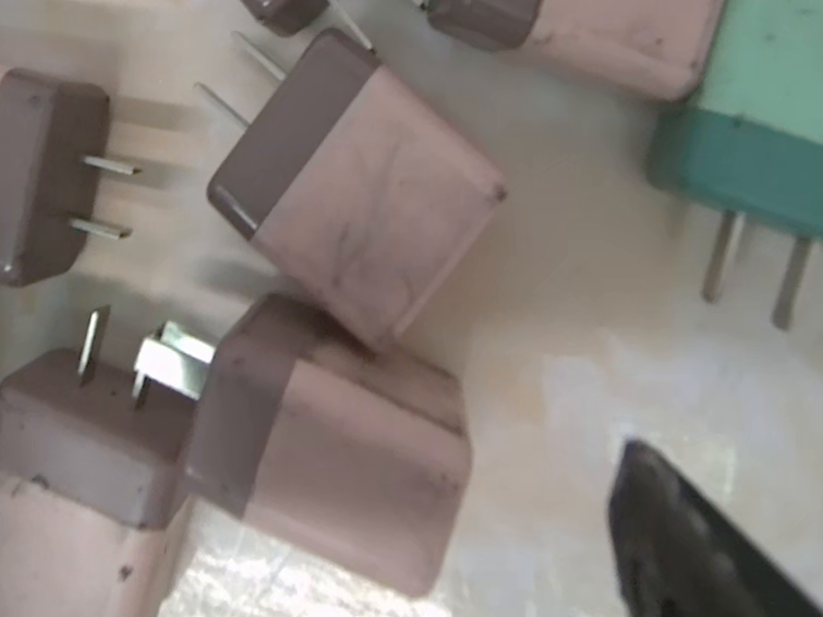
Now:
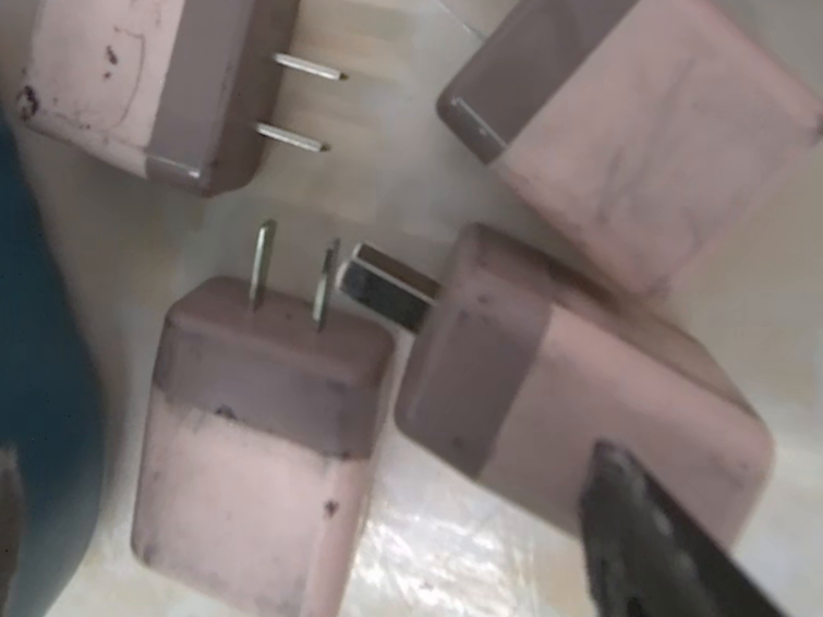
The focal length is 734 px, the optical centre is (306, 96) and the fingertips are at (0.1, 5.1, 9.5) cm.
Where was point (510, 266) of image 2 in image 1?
[274, 329]
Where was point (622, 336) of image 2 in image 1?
[358, 380]
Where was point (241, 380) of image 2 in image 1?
[57, 451]
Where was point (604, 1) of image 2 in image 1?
[328, 101]
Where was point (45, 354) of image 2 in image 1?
out of view
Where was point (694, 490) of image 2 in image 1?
[409, 502]
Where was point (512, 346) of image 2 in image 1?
[262, 399]
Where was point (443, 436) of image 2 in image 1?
[213, 484]
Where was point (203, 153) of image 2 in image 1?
[11, 248]
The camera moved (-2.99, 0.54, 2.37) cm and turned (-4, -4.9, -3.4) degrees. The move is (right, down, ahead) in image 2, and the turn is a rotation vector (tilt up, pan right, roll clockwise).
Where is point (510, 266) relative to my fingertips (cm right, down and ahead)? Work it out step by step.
In image 1: (274, 329)
Lens distortion: small
Corrected for the turn = (274, 329) rotated by (4, 4.9, 3.4) degrees = (325, 273)
Disparity in x = 325 − 510 = -185 px
Pixels from centre = 325 − 306 = 19 px
Depth = (focal length × move right − pixels from centre × move ahead) / disparity = (734 × (-2.99) − 19 × 2.37) / (-185) = (-2194.66 − 45.03) / (-185) = -2239.69 / (-185) = 12.1 cm
Right of the camera ≈ 3.4 cm
Down from the camera ≈ 2.6 cm
From the fingertips = (right, down, depth) − fingertips = (3.4, 2.6, 12.1) − (0.1, 5.1, 9.5) = (3.3, -2.5, 2.6) cm
Between the fingers? no
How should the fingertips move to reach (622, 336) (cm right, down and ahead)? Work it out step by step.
In image 1: (358, 380)
Lens distortion: small
Corrected for the turn = (358, 380) rotated by (4, 4.9, 3.4) degrees = (404, 329)
Disparity in x = 404 − 622 = -218 px
Pixels from centre = 404 − 306 = 98 px
Depth = (focal length × move right − pixels from centre × move ahead) / disparity = (734 × (-2.99) − 98 × 2.37) / (-218) = (-2194.66 − 232.26) / (-218) = -2426.92 / (-218) = 11.1 cm
Right of the camera ≈ 4.8 cm
Down from the camera ≈ 3.4 cm
From the fingertips = (right, down, depth) − fingertips = (4.8, 3.4, 11.1) − (0.1, 5.1, 9.5) = (4.7, -1.7, 1.6) cm
Between the fingers? no
